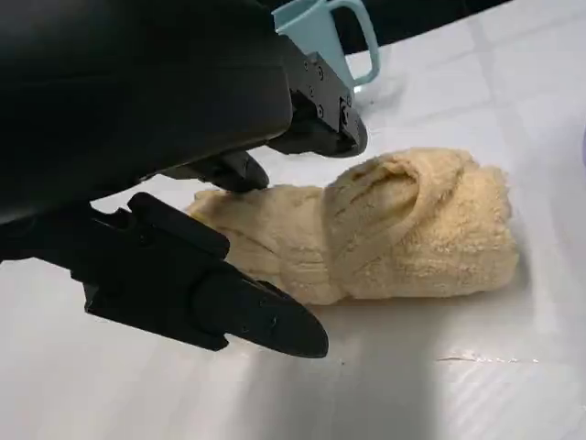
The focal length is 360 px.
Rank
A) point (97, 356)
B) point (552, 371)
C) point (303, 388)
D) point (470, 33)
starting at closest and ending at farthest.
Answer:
point (552, 371) → point (303, 388) → point (97, 356) → point (470, 33)

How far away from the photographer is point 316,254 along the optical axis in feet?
0.513

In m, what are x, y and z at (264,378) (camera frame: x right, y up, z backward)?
(-0.017, -0.078, -0.180)

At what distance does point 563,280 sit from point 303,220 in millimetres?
111

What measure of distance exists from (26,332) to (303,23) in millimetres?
359

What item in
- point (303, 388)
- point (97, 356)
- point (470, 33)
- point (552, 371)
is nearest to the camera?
point (552, 371)

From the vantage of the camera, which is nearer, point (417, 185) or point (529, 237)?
point (417, 185)

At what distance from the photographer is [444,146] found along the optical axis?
0.244 m

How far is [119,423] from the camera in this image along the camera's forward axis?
200mm

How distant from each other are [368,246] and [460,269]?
0.116 feet

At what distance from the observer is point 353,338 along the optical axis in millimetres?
172

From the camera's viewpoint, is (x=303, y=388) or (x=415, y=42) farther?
(x=415, y=42)

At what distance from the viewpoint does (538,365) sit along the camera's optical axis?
0.131 meters

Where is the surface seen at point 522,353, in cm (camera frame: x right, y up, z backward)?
(8.5, -5.0, -13.6)

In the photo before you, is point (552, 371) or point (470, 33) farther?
point (470, 33)

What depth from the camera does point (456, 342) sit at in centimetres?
15.0

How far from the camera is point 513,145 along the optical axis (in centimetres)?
21.5

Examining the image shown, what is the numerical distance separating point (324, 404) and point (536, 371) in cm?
8.4

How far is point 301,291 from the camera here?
0.166 metres

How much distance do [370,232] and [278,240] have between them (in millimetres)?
41

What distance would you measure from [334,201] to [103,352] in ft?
0.686

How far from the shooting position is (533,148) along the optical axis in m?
0.206

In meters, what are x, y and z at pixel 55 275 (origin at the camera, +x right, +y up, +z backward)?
(-0.263, -0.059, -0.387)
